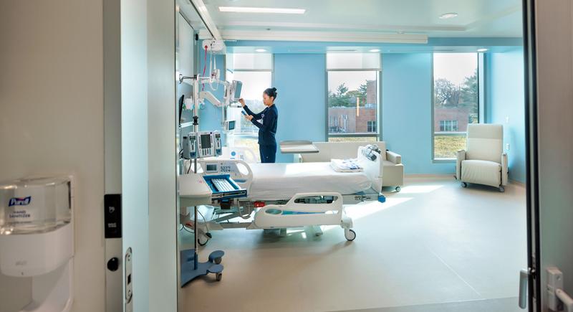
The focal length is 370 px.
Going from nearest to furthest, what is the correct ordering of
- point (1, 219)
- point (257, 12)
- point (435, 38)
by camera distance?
point (1, 219) < point (257, 12) < point (435, 38)

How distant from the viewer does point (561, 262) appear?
1020 mm

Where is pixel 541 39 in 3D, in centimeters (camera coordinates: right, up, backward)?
(69, 31, -100)

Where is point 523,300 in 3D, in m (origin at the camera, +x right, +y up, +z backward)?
(0.65, -0.40, -1.04)

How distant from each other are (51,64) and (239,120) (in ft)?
20.0

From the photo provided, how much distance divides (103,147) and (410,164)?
7.00m

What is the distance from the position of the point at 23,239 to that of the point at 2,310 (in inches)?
11.9

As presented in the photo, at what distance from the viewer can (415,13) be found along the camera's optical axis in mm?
4938

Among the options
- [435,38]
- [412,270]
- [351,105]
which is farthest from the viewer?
[351,105]

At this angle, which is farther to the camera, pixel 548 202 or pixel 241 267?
pixel 241 267

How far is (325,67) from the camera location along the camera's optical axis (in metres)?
7.13

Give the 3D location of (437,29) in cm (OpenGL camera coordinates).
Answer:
(231, 193, -571)

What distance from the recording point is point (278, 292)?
9.23 feet

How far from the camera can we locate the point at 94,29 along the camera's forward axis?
1.01 metres

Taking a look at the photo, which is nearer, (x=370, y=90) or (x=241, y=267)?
(x=241, y=267)

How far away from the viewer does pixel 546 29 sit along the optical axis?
1.01 meters

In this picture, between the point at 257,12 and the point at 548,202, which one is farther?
the point at 257,12

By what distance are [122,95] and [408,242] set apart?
11.5 ft

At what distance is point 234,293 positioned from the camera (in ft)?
9.23

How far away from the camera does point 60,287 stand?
39.7 inches

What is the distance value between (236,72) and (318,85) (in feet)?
5.18

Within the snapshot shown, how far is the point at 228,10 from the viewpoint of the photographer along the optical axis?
4812 mm

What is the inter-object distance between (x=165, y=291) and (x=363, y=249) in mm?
2531
